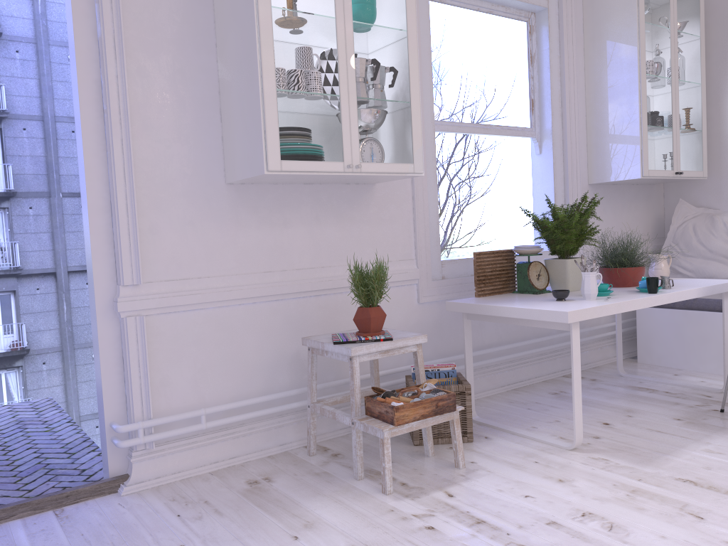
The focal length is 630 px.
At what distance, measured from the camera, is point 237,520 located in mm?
2220

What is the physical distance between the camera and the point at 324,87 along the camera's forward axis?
103 inches

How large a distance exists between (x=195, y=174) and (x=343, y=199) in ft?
2.51

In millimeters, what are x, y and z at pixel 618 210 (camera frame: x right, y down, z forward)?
(1820, -444, 4501)

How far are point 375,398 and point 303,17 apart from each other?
1.56 meters

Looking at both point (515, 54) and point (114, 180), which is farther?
point (515, 54)

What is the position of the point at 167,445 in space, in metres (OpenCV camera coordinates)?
(-0.83, 0.73, 2.65)

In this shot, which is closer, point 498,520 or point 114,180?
point 498,520

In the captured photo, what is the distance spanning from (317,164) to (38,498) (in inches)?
66.1

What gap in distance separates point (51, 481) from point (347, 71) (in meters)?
2.15

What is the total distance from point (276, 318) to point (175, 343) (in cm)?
48

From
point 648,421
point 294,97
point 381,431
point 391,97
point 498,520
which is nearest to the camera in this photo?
point 498,520

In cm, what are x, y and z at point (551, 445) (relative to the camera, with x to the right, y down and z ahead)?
(83, 77, 280)

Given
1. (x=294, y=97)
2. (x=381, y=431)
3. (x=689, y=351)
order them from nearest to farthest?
(x=381, y=431)
(x=294, y=97)
(x=689, y=351)

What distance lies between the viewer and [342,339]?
2589 mm

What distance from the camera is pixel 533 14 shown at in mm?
4132

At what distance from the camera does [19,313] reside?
17.4 ft

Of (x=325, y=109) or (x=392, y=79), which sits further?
(x=392, y=79)

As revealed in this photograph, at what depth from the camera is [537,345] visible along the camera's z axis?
13.2 ft

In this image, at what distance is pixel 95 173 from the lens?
8.27ft

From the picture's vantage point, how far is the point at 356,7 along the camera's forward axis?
269 cm

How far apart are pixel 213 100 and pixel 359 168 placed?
0.71 meters

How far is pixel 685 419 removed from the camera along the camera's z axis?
10.0 feet
